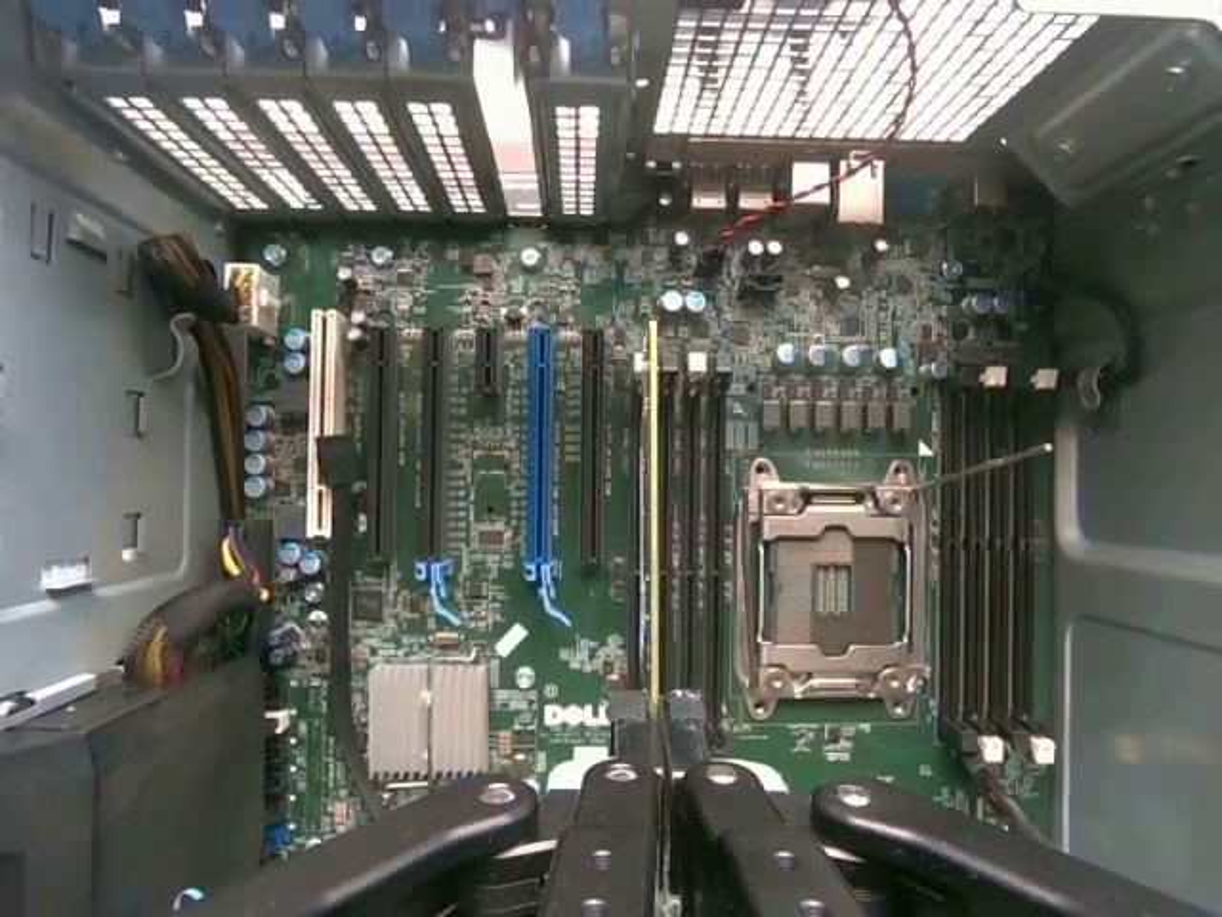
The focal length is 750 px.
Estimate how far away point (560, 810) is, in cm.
10.7
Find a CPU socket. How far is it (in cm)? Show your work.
Position in the image: (831, 595)
Opposite edges: (829, 485), (832, 699)
Size in the image = √((832 - 829)² + (699 - 485)²) = 214 px
True size ≈ 8.4 cm
Distance from the camera = focal length · true size / size in the image = 750 · 8.4 / 214 = 29.4 cm
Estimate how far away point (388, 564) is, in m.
0.29
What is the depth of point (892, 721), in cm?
29.9
